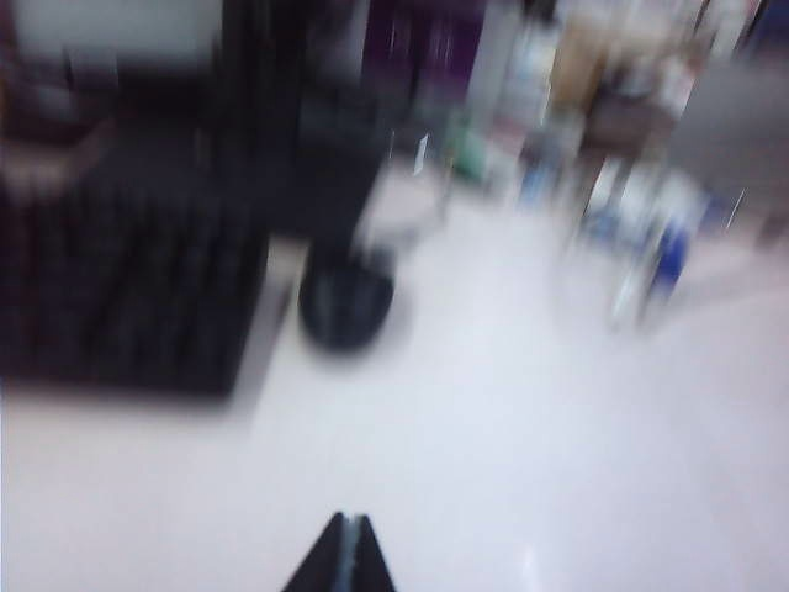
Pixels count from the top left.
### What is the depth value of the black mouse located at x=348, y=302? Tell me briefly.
Estimated at 34.5 centimeters.

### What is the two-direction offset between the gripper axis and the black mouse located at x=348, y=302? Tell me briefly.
Shift 2.8 centimeters left and 9.1 centimeters down.

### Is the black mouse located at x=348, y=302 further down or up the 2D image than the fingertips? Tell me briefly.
The black mouse located at x=348, y=302 is further up in the 2D image.

